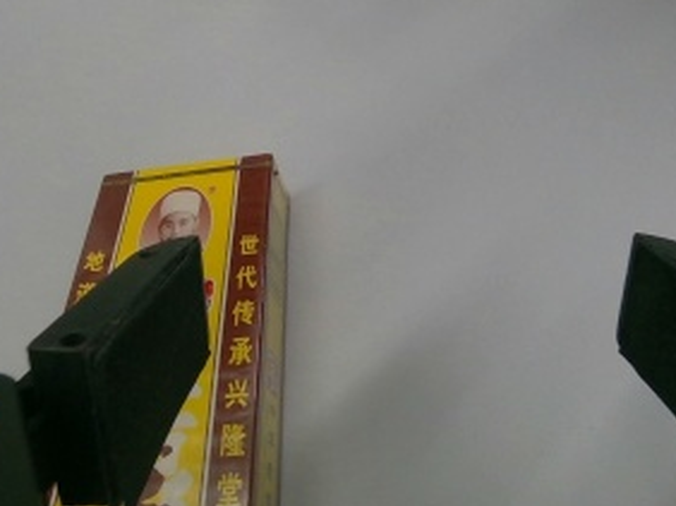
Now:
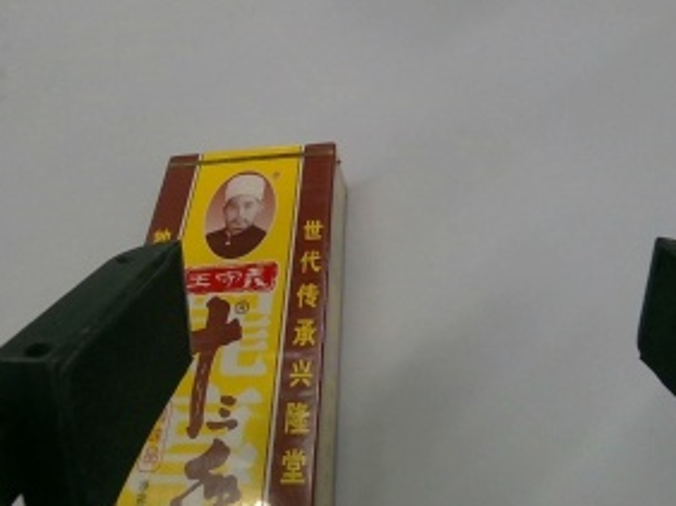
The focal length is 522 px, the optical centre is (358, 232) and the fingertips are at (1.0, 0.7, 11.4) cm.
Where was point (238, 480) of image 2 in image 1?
out of view
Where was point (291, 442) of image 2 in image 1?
[226, 466]
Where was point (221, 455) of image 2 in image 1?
[156, 484]
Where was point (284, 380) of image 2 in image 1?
[219, 401]
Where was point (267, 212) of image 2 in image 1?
[202, 228]
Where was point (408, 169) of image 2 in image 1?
[350, 176]
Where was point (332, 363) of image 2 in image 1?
[272, 380]
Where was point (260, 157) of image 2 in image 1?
[195, 171]
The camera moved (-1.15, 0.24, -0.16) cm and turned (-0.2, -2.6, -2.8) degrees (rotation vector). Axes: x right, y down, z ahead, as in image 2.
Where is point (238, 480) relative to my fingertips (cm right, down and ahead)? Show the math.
Same point in image 1: out of view, so can't triangulate
Estimated depth ≈ 11.9 cm
Right of the camera = (x - centre x) * depth / focal length = (238 - 358) * 11.9 / 522 = -2.7 cm
Down from the camera = (y - centre y) * depth / focal length = (480 - 232) * 11.9 / 522 = 5.7 cm
Offset = (right, down, depth) - fingertips = (-2.7, 5.7, 11.9) - (1.0, 0.7, 11.4) = (-3.7, 5.0, 0.5) cm
Between the fingers? no
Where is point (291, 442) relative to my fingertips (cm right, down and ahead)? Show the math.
Same point in image 1: (226, 466)
Lens distortion: small
With the camera's turn undone = (226, 466) rotated by (0.2, 2.6, 2.8) degrees = (240, 455)
Disparity in x = 240 - 291 = -51 px
Pixels from centre = 240 - 358 = -118 px
Depth = (focal length * move right - pixels from centre * move ahead) / disparity = (522 * (-1.15) - (-118) * (-0.16)) / (-51) = (-600.3 - 18.88) / (-51) = -619.18 / (-51) = 12.1 cm
Right of the camera = (x - centre x) * depth / focal length = (291 - 358) * 12.1 / 522 = -1.6 cm
Down from the camera = (y - centre y) * depth / focal length = (442 - 232) * 12.1 / 522 = 4.9 cm
Offset = (right, down, depth) - fingertips = (-1.6, 4.9, 12.1) - (1.0, 0.7, 11.4) = (-2.6, 4.2, 0.7) cm
Between the fingers? no
